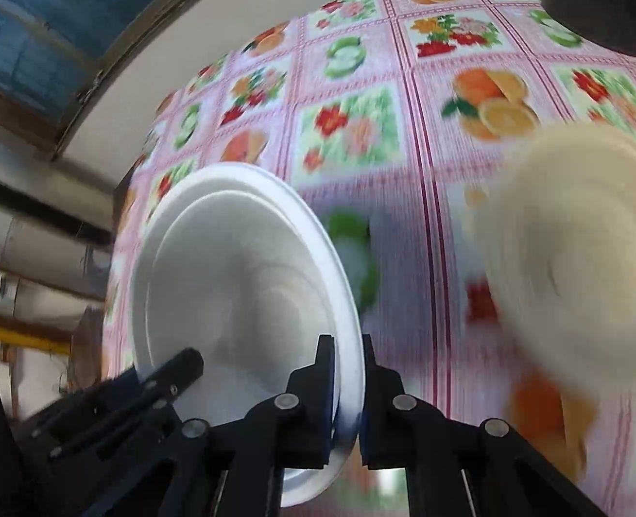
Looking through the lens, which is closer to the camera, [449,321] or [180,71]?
[449,321]

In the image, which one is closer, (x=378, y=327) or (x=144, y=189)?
(x=378, y=327)

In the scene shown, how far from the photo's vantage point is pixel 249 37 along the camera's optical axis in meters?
0.880

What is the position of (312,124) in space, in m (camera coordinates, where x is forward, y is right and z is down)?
(0.258, -0.007, -0.124)

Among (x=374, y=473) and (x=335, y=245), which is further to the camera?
(x=335, y=245)

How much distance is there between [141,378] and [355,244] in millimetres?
163

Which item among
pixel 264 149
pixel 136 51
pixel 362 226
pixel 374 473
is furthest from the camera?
pixel 136 51

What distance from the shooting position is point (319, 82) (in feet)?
0.906

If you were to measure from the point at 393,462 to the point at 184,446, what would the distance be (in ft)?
0.173

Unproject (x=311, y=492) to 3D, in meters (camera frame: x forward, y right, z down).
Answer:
(0.087, -0.005, 0.087)

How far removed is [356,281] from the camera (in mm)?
193

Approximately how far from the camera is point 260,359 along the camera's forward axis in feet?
0.537

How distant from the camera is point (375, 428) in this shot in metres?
0.069

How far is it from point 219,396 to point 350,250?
126 mm

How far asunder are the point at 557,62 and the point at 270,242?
0.958ft

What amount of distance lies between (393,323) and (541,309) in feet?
0.297

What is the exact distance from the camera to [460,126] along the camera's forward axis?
0.617 feet

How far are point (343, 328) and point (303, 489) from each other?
2.64 inches

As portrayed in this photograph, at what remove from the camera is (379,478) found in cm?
14.6

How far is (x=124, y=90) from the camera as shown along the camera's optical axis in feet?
3.275

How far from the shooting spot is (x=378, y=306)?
180 millimetres

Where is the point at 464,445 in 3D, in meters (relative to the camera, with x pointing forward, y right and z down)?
(0.057, 0.036, 0.047)

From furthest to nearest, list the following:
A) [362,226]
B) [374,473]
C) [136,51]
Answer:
[136,51] > [362,226] > [374,473]
